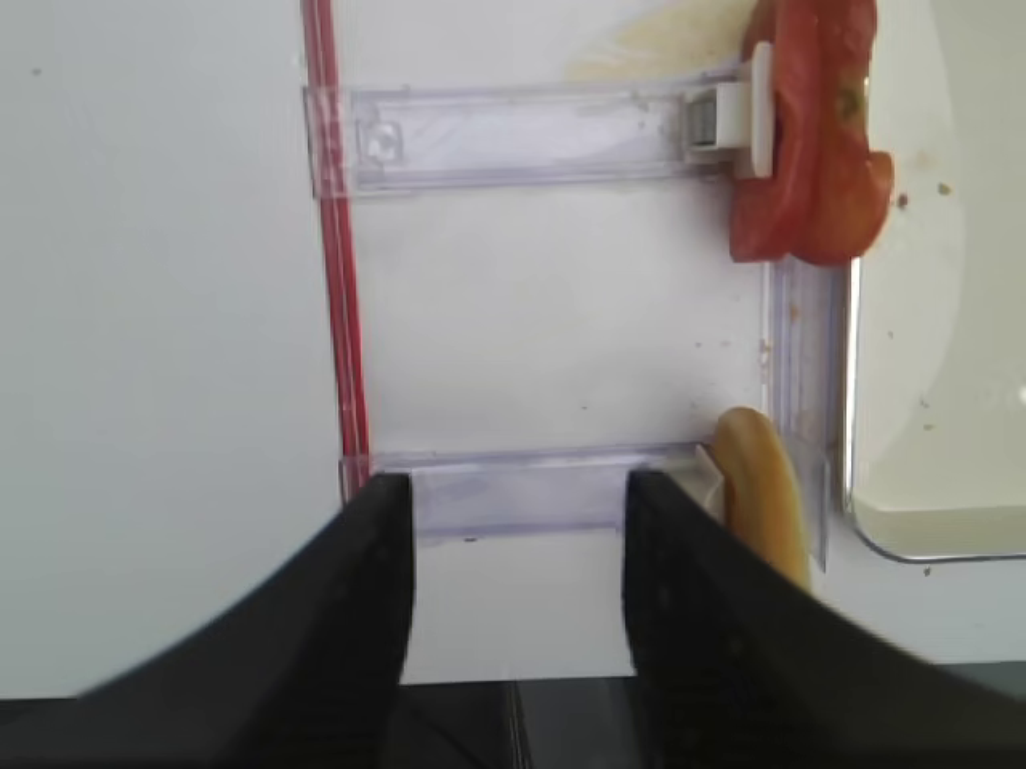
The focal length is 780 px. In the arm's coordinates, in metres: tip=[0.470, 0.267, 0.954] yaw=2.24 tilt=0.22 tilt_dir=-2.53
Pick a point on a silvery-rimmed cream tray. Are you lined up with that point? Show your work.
Silvery-rimmed cream tray: at (946, 409)
Going straight down, the gripper lands at: (506, 345)
Error right in the image: about 0.171 m
Error up in the image: about -0.027 m
Image right, in the arm's axes = (cos(yaw), sin(yaw)) = (cos(2.24), sin(2.24)) = (-0.620, 0.784)
Image up, in the arm's axes = (-sin(yaw), cos(yaw)) = (-0.784, -0.620)
Move = error right * image right + error up * image up = 0.171 * (-0.620, 0.784) + (-0.027) * (-0.784, -0.620) = (-0.085, 0.151) m
Goal = tip + move = (0.470, 0.267) + (-0.085, 0.151) = (0.385, 0.418) m
Length of the move = sqrt((-0.085)^2 + 0.151^2) = 0.173 m
Lined up (within 0.02 m)? 0.173 >= 0.02, so no
